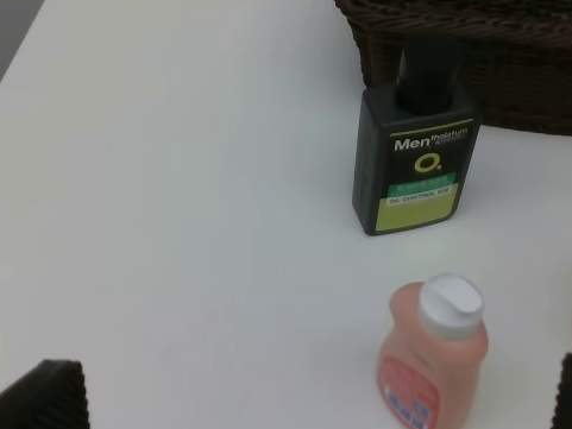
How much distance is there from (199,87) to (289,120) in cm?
9.0

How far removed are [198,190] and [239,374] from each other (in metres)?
0.159

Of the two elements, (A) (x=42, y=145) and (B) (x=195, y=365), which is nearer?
(B) (x=195, y=365)

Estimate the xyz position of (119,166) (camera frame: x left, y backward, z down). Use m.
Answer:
(0.132, -0.575, -0.038)

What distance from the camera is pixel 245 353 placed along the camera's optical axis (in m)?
0.470

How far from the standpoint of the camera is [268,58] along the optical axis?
657mm

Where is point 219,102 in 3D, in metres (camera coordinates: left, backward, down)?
(0.057, -0.621, -0.096)

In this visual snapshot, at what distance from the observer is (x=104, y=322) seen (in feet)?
1.596

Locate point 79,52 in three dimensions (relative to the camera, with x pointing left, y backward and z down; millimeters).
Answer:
(189, -665, -148)

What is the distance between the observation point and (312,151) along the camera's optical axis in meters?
0.583

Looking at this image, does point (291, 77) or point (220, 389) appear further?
point (291, 77)

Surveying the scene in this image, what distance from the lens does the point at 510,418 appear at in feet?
1.444

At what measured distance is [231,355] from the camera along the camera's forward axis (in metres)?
0.469

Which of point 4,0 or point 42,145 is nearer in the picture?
point 42,145

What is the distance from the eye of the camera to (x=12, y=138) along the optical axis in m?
0.596

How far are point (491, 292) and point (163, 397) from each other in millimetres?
230

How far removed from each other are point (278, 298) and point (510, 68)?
0.245 metres

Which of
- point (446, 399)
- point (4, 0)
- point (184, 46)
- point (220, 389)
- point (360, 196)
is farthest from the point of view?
point (4, 0)

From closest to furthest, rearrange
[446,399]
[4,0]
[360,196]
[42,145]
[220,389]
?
[446,399]
[220,389]
[360,196]
[42,145]
[4,0]

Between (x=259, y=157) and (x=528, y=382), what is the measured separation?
0.860 feet

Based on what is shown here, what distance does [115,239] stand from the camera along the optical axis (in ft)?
1.740

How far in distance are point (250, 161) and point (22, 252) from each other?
183mm

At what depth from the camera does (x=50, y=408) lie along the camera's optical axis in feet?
0.348
